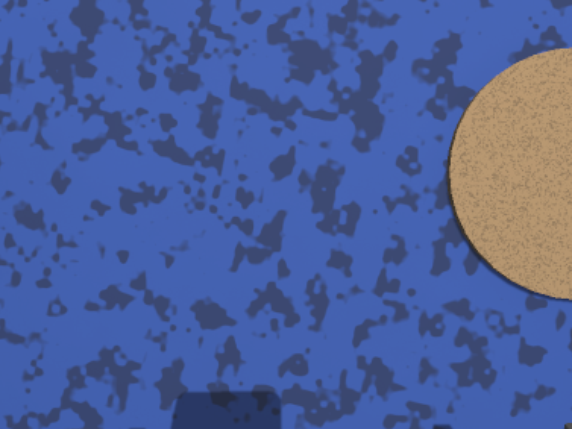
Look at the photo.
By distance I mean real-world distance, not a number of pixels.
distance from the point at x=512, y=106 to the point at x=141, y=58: 5.5 in
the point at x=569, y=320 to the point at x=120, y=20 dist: 8.0 in
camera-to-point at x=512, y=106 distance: 7.4 in
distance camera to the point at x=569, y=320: 7.6 in
